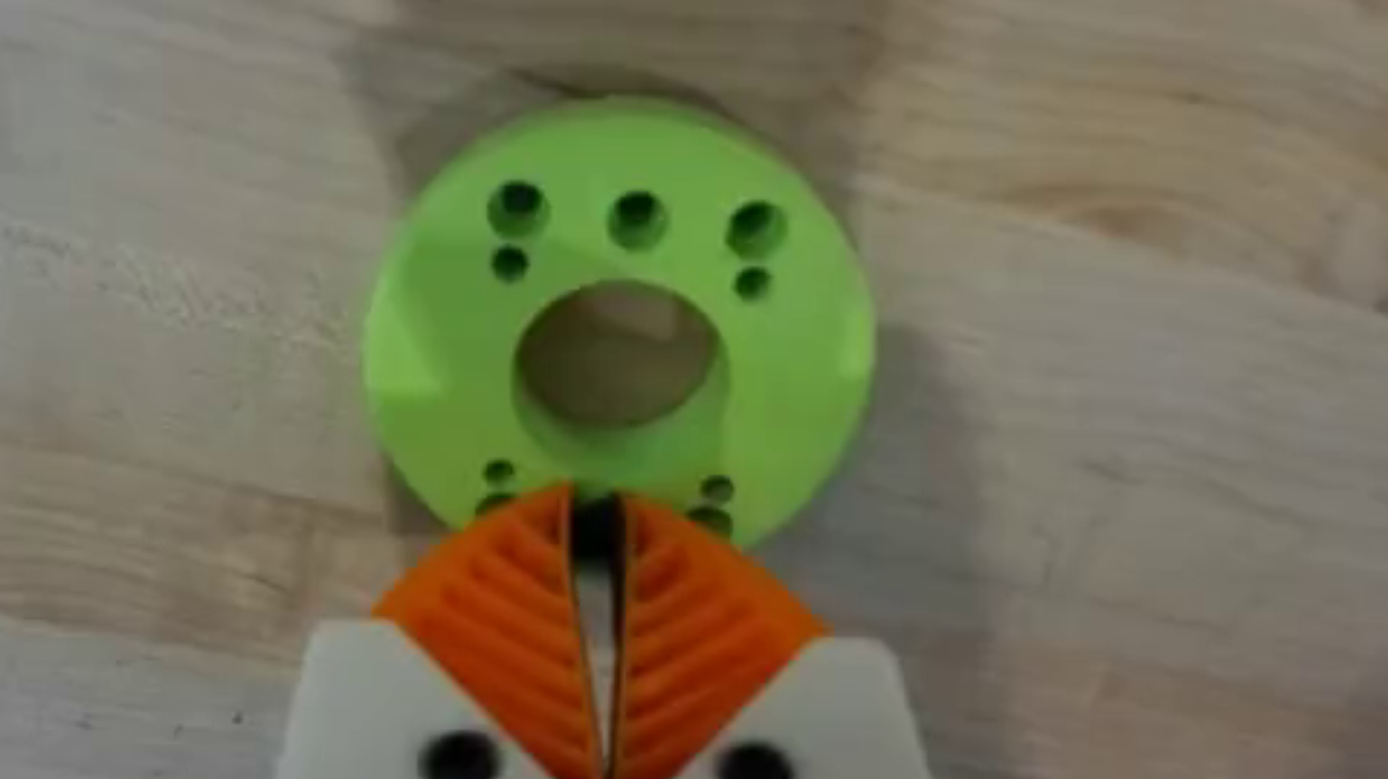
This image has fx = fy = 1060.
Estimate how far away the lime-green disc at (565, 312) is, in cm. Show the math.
True size ≈ 8.5 cm
Opposite edges: (374, 299), (874, 334)
Size in the image = √((874 − 374)² + (334 − 299)²) = 501 px
Depth = focal length × true size ÷ size in the image = 1060 × 8.5 ÷ 501 = 18.0 cm
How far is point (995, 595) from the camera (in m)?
0.238
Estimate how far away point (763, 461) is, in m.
0.193
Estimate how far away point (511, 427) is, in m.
0.188
